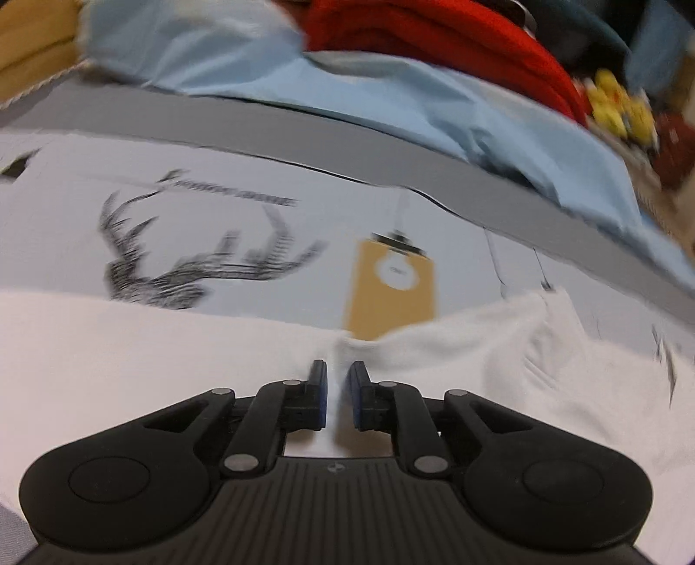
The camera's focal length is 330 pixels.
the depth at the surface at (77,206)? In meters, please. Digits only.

0.191

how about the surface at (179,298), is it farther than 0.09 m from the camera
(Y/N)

Y

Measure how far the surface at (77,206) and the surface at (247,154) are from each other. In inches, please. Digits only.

6.4

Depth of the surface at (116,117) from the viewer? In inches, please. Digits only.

11.5

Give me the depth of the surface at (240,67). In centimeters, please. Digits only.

39.2

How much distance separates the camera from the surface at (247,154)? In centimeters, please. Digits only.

27.4

